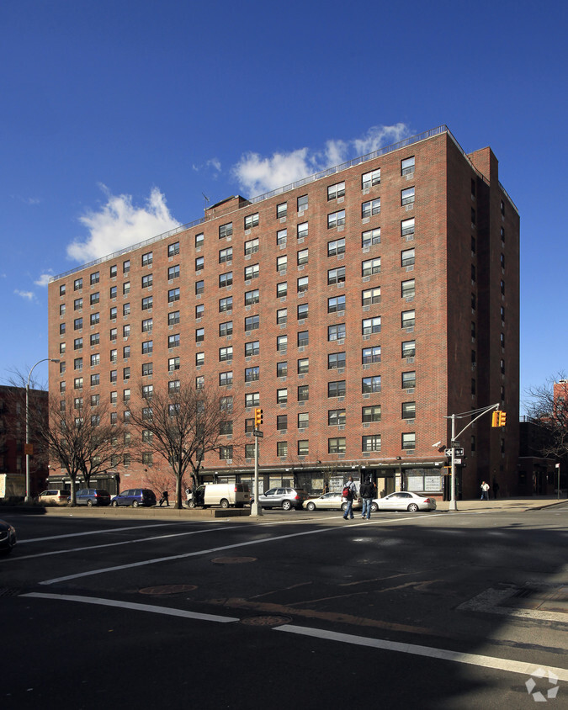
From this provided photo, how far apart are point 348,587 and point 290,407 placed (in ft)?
159

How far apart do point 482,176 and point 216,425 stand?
1426 inches

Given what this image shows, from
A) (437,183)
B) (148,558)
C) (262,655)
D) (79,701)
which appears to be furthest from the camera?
(437,183)

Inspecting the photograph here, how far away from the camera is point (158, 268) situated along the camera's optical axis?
2840 inches

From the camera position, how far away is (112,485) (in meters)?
74.2

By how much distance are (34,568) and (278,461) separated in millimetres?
46166

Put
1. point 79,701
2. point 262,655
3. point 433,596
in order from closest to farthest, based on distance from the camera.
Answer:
point 79,701 → point 262,655 → point 433,596

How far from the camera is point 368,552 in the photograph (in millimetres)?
14500

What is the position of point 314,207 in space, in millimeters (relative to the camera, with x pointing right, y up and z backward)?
(2877, 14026, -59875)

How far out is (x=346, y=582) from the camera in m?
10.9

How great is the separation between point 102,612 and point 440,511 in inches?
1294

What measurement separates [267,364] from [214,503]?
62.7 feet

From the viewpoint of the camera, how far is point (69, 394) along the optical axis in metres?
72.1

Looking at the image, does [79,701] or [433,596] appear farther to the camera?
[433,596]

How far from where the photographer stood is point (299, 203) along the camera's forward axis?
2413 inches

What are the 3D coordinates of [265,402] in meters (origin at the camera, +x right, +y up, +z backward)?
(-1.78, -4.57, -60.62)

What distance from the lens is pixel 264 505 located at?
4594 centimetres

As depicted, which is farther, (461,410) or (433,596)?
(461,410)

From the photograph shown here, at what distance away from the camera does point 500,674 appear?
232 inches

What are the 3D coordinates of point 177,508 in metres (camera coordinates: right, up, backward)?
(-5.68, -8.17, -33.53)

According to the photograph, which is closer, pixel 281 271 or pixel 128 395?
pixel 281 271

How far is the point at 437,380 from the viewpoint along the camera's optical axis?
50.6 meters

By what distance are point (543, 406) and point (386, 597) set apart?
225ft
